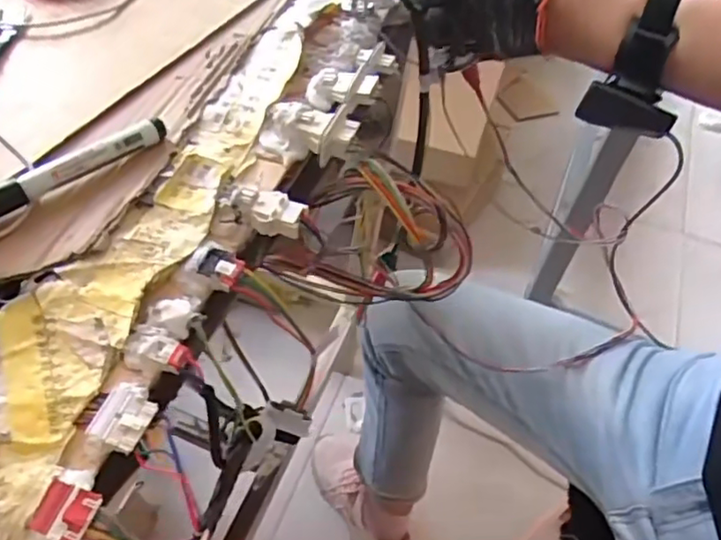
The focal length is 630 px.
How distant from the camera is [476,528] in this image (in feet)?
3.389

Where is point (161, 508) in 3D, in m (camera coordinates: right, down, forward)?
(-0.321, 0.384, 0.985)

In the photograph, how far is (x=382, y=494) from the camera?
0.895 meters

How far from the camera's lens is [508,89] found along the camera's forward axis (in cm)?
158.0

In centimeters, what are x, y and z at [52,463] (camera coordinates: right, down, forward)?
(-14.6, 9.2, 28.8)

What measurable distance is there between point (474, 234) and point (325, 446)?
59.4 centimetres

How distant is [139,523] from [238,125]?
0.798m

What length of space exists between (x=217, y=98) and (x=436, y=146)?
741mm

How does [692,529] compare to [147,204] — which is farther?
[692,529]

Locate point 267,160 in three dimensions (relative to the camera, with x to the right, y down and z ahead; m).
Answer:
(-0.064, -0.075, 0.428)

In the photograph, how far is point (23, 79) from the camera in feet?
1.482

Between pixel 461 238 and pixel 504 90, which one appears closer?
pixel 461 238

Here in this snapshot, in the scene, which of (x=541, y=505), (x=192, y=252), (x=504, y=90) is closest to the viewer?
(x=192, y=252)

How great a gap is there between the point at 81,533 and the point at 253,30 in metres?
0.400

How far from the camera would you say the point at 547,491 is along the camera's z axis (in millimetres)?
1087

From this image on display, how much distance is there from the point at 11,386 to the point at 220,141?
0.209 metres

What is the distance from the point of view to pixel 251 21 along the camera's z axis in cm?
52.3

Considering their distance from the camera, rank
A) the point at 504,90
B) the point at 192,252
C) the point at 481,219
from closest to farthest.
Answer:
the point at 192,252 < the point at 481,219 < the point at 504,90

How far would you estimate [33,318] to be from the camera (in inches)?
12.83

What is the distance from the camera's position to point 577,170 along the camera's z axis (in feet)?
4.363

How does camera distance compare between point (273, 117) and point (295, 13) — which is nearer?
point (273, 117)

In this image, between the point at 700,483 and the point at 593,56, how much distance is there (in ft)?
1.121

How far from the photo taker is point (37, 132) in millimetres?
414
